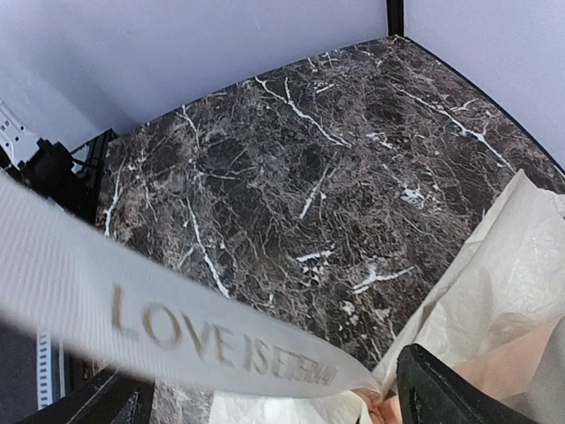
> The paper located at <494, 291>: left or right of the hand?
Right.
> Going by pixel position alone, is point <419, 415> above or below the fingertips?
Below.
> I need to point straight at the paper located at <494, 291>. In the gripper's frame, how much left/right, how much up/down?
Right: 0.150 meters, then down: 0.032 meters.
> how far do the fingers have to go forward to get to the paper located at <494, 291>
0.063 meters.
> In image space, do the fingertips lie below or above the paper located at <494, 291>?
Below.
